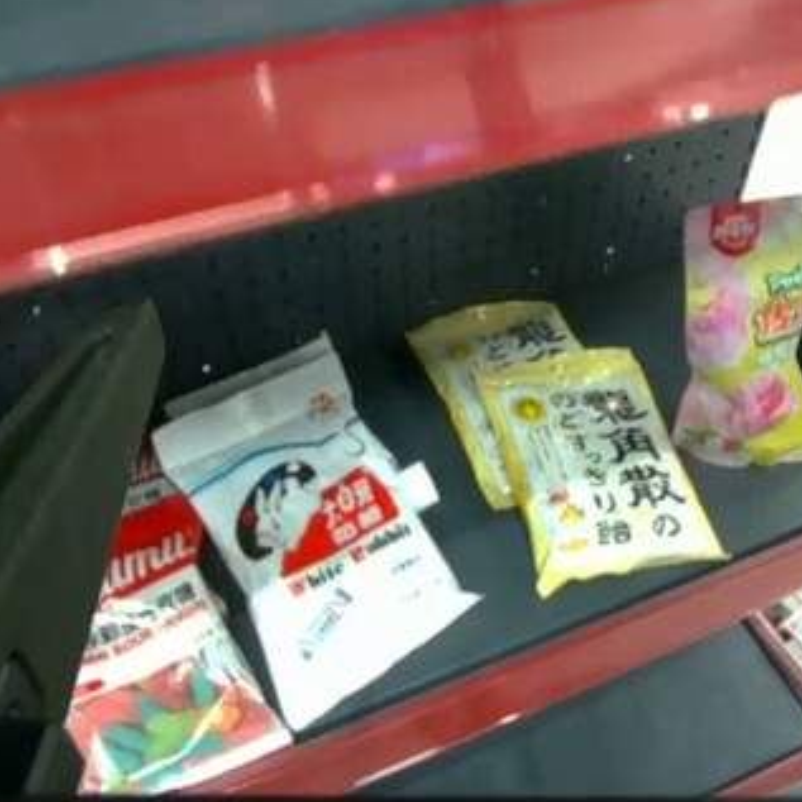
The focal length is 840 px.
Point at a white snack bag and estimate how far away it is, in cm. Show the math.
Pixel: (277, 459)
Opposite edges: (246, 390), (386, 668)
Apparent span = sqrt((386 - 246)^2 + (668 - 390)^2) = 311 px
Physical span: about 21.1 cm
Distance = focal length * physical span / apparent span = 840 * 21.1 / 311 = 57.0 cm
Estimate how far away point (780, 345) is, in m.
0.558
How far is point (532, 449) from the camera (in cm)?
59.4
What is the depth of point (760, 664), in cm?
91.7
